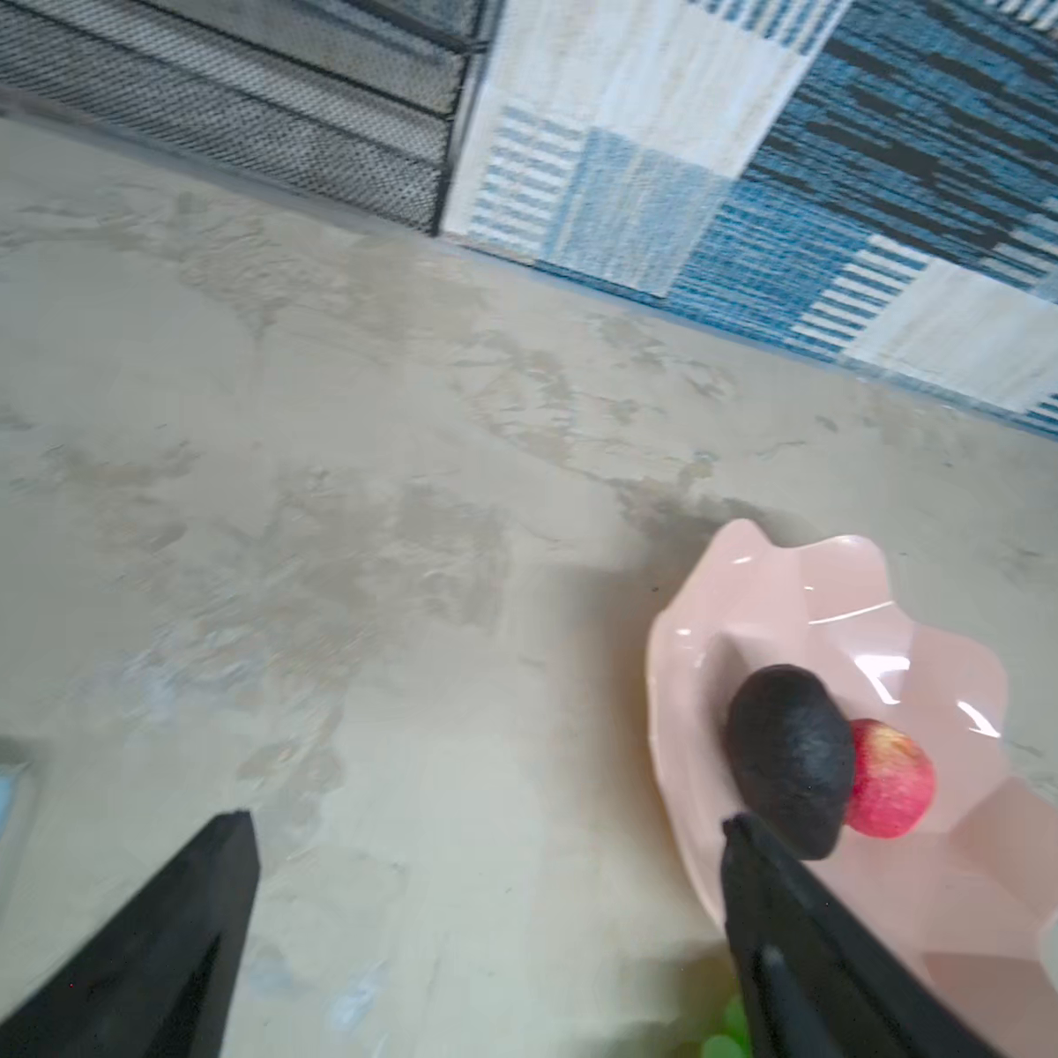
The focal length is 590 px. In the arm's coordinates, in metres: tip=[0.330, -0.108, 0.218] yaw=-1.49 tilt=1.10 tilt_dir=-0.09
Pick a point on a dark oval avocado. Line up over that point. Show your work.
Dark oval avocado: pixel (785, 733)
Where the gripper would land: (332, 916)
Error right in the image: about 0.202 m
Error up in the image: about 0.069 m
Image right, in the arm's axes = (cos(yaw), sin(yaw)) = (cos(-1.49), sin(-1.49)) = (0.081, -0.997)
Image up, in the arm's axes = (-sin(yaw), cos(yaw)) = (0.997, 0.081)
Move = error right * image right + error up * image up = 0.202 * (0.081, -0.997) + 0.069 * (0.997, 0.081) = (0.085, -0.196) m
New position = tip + move = (0.330, -0.108) + (0.085, -0.196) = (0.415, -0.304) m
Distance to move = sqrt(0.085^2 + (-0.196)^2) = 0.214 m
Already lined up (within 0.02 m)? 0.214 >= 0.02, so no
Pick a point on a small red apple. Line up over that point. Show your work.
Small red apple: pixel (890, 799)
Where the gripper would land: (332, 916)
Error right in the image: about 0.273 m
Error up in the image: about 0.046 m
Image right, in the arm's axes = (cos(yaw), sin(yaw)) = (cos(-1.49), sin(-1.49)) = (0.081, -0.997)
Image up, in the arm's axes = (-sin(yaw), cos(yaw)) = (0.997, 0.081)
Move = error right * image right + error up * image up = 0.273 * (0.081, -0.997) + 0.046 * (0.997, 0.081) = (0.068, -0.268) m
New position = tip + move = (0.330, -0.108) + (0.068, -0.268) = (0.398, -0.376) m
Distance to move = sqrt(0.068^2 + (-0.268)^2) = 0.276 m
Already lined up (within 0.02 m)? 0.276 >= 0.02, so no
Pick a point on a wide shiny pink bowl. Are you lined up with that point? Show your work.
Wide shiny pink bowl: pixel (961, 890)
Where the gripper would land: (332, 916)
Error right in the image: about 0.321 m
Error up in the image: about 0.010 m
Image right, in the arm's axes = (cos(yaw), sin(yaw)) = (cos(-1.49), sin(-1.49)) = (0.081, -0.997)
Image up, in the arm's axes = (-sin(yaw), cos(yaw)) = (0.997, 0.081)
Move = error right * image right + error up * image up = 0.321 * (0.081, -0.997) + 0.010 * (0.997, 0.081) = (0.036, -0.319) m
New position = tip + move = (0.330, -0.108) + (0.036, -0.319) = (0.366, -0.427) m
Distance to move = sqrt(0.036^2 + (-0.319)^2) = 0.321 m
Lined up (within 0.02 m)? 0.321 >= 0.02, so no
